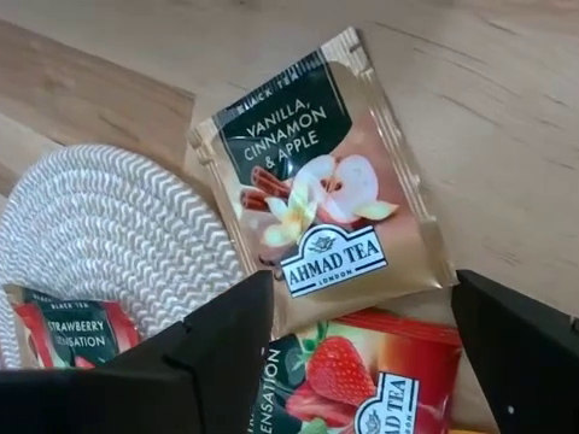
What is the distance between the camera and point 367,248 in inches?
4.47

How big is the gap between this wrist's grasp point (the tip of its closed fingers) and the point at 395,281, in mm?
9

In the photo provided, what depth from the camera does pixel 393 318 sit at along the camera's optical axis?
11.4 cm

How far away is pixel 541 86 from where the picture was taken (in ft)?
0.29

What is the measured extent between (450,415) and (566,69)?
0.325 ft

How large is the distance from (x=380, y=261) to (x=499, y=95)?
5.4 cm

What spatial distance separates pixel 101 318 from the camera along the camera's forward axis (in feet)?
0.55

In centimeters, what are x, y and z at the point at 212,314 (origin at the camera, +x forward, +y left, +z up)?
(7.8, 1.5, -1.9)

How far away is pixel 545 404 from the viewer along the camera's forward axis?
0.06 metres

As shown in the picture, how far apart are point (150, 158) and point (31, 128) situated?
7.9 cm

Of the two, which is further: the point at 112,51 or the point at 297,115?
the point at 112,51

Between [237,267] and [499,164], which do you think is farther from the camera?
[237,267]

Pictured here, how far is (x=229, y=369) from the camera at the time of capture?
0.07 metres

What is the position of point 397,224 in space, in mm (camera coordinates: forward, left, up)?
(109, -31, -2)

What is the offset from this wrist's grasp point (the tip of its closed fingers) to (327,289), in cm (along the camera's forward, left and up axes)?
(1.3, 1.1, -0.4)

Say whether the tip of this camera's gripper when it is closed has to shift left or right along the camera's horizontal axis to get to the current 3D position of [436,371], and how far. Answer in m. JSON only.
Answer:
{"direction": "right", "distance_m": 0.019}

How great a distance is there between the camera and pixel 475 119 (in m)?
0.10

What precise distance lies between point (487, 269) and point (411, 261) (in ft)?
0.07

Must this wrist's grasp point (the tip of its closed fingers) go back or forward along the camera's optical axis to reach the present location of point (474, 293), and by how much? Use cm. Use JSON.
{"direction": "back", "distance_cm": 2.0}

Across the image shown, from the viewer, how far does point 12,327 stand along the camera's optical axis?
224mm

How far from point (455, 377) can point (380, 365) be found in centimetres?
2.2

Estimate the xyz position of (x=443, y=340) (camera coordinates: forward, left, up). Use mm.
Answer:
(107, -44, -35)

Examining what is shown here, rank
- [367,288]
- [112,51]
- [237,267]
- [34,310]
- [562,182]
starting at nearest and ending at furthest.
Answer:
[562,182] → [367,288] → [237,267] → [112,51] → [34,310]

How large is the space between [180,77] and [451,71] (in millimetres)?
95

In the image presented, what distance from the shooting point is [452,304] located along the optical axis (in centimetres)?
10.3

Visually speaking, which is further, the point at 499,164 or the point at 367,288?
the point at 367,288

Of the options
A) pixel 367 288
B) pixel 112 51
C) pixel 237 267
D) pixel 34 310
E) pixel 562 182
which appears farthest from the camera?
pixel 34 310
